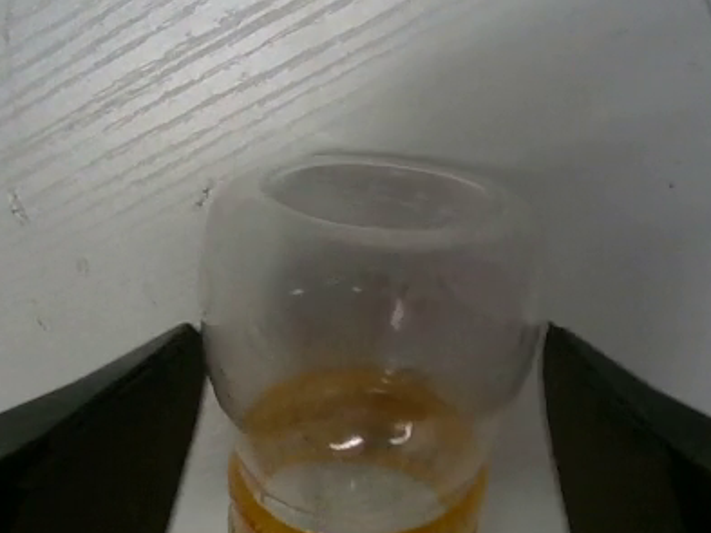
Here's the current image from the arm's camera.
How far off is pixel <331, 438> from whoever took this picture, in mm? 136 millimetres
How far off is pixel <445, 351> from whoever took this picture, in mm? 161 millimetres
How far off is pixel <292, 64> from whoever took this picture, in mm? 161 millimetres
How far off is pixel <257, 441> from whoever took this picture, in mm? 141 millimetres
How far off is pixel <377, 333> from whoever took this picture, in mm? 157 millimetres
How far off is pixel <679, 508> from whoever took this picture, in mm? 74 millimetres
